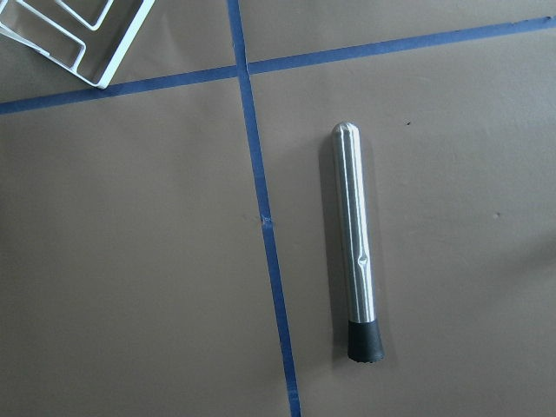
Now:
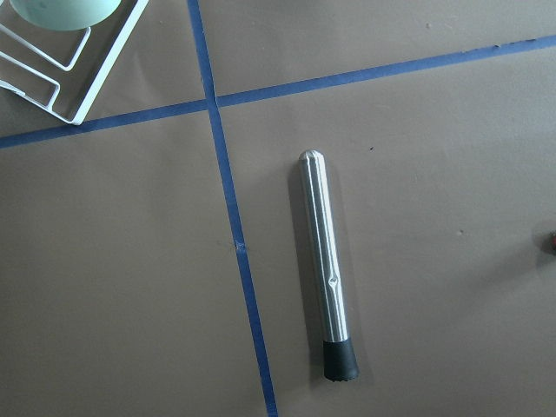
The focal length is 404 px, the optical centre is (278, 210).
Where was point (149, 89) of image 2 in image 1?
[178, 53]
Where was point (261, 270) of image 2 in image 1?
[287, 246]
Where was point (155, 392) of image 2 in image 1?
[174, 365]
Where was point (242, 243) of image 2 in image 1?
[269, 218]
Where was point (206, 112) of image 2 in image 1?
[236, 79]
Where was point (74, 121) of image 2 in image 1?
[99, 84]
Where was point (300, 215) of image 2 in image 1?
[330, 191]
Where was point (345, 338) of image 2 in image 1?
[371, 319]
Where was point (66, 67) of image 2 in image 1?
[93, 26]
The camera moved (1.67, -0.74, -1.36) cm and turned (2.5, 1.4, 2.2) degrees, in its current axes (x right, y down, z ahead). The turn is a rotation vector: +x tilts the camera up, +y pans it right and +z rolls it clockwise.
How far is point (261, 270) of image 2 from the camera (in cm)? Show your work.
In image 1: (287, 246)
Lens distortion: small
Without the rotation = (287, 246) rotated by (-2.5, -1.4, -2.2) degrees = (279, 264)
Parallax in x = 279 - 261 = 18 px
Pixels from centre = 279 - 278 = 1 px
Depth = (focal length × move right - pixels from centre × move ahead) / parallax = (404 × 1.67 - 1 × (-1.36)) / 18 = (674.68 - (-1.36)) / 18 = 676.04 / 18 = 37.6 cm
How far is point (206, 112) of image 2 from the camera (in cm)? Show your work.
In image 1: (236, 79)
Lens distortion: small
Without the rotation = (236, 79) rotated by (-2.5, -1.4, -2.2) degrees = (222, 100)
Parallax in x = 222 - 206 = 16 px
Pixels from centre = 222 - 278 = -56 px
Depth = (focal length × move right - pixels from centre × move ahead) / parallax = (404 × 1.67 - (-56) × (-1.36)) / 16 = (674.68 - 76.16) / 16 = 598.52 / 16 = 37.4 cm
